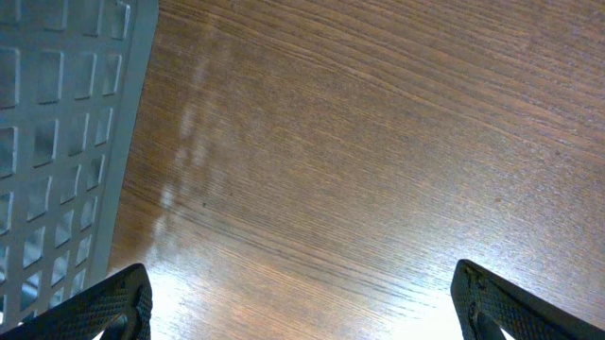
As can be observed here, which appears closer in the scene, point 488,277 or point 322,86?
point 488,277

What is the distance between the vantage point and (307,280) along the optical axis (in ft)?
0.896

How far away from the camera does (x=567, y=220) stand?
8.58 inches

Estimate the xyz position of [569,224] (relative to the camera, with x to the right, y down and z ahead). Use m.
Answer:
(0.192, 0.039, 0.218)

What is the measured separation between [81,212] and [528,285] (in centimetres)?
34.7

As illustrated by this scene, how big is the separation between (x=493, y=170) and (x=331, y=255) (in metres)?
0.141

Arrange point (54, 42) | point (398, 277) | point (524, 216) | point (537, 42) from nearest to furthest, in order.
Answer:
1. point (54, 42)
2. point (537, 42)
3. point (524, 216)
4. point (398, 277)

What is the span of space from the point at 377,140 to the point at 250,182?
10.9 centimetres

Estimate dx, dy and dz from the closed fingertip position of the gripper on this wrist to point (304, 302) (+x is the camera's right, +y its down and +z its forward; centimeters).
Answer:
(0.3, 8.7, 18.5)

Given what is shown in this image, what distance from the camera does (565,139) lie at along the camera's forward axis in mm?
204

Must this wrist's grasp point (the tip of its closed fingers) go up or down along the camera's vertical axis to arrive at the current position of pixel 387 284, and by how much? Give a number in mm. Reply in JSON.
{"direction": "down", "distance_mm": 63}

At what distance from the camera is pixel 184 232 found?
28.4 cm

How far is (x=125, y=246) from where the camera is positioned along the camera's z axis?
0.991 feet

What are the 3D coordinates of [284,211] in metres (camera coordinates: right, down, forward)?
(-0.016, 0.034, 0.258)

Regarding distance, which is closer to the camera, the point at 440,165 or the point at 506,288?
the point at 506,288

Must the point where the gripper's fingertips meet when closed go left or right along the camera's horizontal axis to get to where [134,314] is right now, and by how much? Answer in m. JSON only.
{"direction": "left", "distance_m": 0.047}

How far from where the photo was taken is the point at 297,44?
0.220 m

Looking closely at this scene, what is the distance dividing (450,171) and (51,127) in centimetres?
25.7

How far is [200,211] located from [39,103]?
0.143 m

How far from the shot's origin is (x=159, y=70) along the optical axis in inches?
9.62

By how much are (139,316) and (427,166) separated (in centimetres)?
20.1

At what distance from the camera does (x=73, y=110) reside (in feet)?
0.605

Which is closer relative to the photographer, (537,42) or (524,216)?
(537,42)

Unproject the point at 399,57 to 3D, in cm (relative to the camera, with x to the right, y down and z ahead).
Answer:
(6.6, -7.8, 20.9)

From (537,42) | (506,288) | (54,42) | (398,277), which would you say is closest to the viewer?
(506,288)

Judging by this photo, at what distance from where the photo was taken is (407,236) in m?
0.244

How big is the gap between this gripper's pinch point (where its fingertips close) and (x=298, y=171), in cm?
15.5
